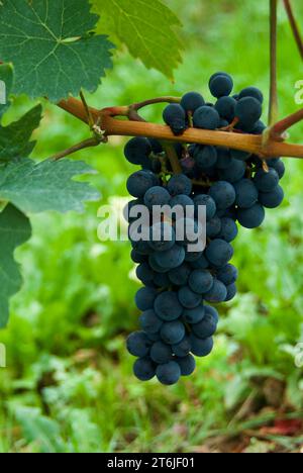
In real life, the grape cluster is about 16.8 centimetres long.
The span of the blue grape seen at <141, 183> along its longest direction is 1.6 centimetres.
